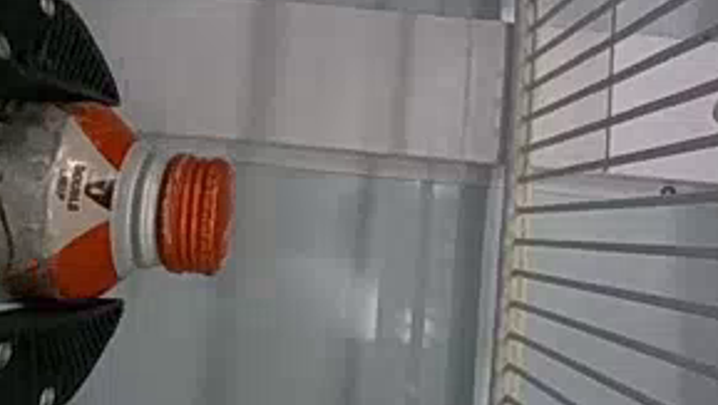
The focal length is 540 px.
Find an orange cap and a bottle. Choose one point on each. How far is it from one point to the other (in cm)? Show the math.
Orange cap: at (195, 209), depth ≈ 15.6 cm
Bottle: at (13, 200), depth ≈ 14.0 cm
Offset across the image ≈ 4.5 cm
Depth offset = 15.6 - 14.0 = 1.6 cm
Straight-line distance = √(offset across the image² + depth offset²) = √(4.5² + 1.6²) = 4.8 cm
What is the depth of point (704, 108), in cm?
30.8
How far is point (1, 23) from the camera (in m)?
0.126
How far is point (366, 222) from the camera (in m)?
0.315
